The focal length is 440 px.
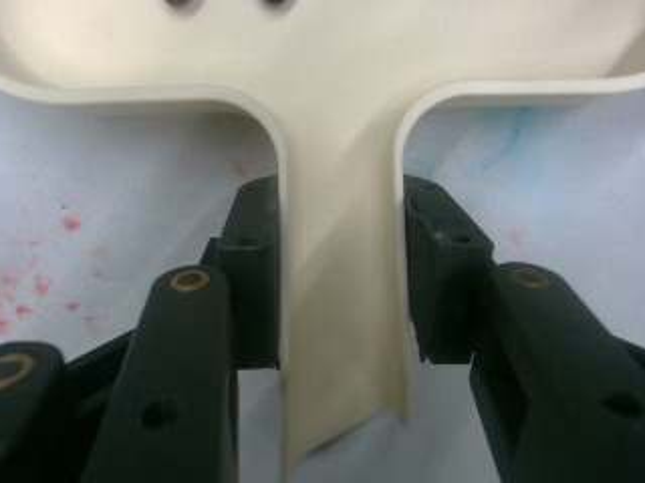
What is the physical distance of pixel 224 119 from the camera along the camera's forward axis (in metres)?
0.11

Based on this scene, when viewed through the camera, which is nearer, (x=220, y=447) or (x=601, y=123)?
(x=220, y=447)

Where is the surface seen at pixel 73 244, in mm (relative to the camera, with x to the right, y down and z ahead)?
(-64, 1, 111)

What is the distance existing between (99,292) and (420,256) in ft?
0.27

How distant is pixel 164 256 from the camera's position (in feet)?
0.36

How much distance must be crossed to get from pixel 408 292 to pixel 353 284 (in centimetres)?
1.7

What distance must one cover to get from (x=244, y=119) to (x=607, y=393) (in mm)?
88

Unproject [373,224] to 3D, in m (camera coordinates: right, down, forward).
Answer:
(0.011, -0.004, 0.098)

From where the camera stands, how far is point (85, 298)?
0.367 ft

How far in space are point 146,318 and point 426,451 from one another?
9.0cm

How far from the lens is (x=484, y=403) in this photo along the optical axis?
2.62 inches

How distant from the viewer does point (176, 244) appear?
111 millimetres

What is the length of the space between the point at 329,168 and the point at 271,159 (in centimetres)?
1.4

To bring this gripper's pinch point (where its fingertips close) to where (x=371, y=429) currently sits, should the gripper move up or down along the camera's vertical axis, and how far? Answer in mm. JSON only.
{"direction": "down", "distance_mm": 50}

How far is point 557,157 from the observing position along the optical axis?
0.11 metres

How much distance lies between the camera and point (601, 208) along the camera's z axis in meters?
0.11

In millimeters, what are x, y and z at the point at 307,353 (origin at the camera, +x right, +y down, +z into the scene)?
(-3, 25, 98)

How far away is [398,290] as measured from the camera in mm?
87

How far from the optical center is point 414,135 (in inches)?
4.11

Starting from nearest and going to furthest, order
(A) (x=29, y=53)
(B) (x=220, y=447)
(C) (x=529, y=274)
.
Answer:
(B) (x=220, y=447) < (C) (x=529, y=274) < (A) (x=29, y=53)

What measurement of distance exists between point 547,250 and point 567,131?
0.099 feet

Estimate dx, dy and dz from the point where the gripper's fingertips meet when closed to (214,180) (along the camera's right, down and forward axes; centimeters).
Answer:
(-3.0, -1.1, 0.3)

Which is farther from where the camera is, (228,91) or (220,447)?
(228,91)

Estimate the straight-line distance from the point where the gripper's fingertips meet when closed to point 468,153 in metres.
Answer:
0.04

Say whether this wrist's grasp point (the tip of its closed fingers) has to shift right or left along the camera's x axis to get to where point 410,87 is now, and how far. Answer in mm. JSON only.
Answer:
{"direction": "right", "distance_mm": 17}

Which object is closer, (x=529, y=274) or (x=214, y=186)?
(x=529, y=274)

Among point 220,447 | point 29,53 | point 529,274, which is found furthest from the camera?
point 29,53
